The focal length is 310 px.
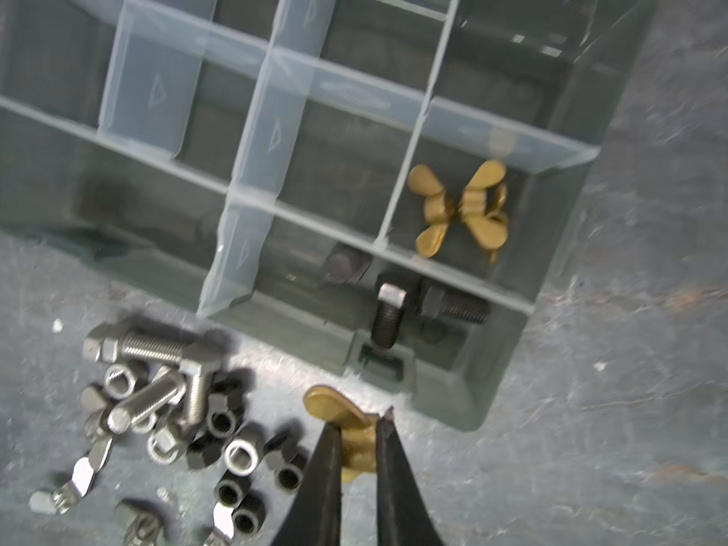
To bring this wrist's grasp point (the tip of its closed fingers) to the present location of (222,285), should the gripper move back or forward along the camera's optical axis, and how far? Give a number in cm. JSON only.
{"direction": "forward", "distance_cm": 6.7}

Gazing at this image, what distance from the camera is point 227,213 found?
0.471ft

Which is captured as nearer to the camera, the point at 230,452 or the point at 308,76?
the point at 308,76

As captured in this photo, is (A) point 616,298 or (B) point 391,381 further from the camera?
(A) point 616,298

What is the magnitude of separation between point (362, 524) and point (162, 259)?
0.222 metres

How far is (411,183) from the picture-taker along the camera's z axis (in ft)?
0.595

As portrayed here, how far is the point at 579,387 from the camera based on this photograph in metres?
0.195

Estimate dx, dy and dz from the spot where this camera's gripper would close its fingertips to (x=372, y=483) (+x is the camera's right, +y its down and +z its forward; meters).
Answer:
(0.009, 0.089, 0.123)

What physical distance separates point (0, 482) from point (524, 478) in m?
0.410

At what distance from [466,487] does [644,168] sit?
0.212 metres

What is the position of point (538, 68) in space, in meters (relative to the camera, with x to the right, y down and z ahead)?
(0.097, -0.107, 0.172)

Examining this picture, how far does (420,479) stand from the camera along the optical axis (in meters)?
0.214

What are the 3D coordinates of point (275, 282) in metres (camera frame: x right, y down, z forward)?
(-0.059, 0.006, 0.205)

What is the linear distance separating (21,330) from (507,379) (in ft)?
1.176

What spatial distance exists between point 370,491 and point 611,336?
7.14 inches

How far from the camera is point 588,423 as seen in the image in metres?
0.198

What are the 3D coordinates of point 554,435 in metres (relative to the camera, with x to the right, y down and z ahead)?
(0.120, 0.096, 0.201)

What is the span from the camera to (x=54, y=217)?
206 mm

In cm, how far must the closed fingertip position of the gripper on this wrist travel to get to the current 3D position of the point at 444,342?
11.6

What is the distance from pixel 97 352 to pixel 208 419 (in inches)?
3.29

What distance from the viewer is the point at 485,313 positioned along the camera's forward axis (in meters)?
0.176

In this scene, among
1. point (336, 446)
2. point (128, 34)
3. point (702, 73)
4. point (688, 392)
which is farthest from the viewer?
point (688, 392)

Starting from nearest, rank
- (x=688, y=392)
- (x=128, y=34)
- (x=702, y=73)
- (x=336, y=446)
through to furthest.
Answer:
(x=336, y=446) < (x=128, y=34) < (x=702, y=73) < (x=688, y=392)

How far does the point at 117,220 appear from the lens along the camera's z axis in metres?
0.213

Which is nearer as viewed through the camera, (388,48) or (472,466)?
(388,48)

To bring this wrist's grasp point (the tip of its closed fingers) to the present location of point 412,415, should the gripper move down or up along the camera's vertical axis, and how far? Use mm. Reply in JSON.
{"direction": "down", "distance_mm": 41}

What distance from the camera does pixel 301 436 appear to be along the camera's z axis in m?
0.220
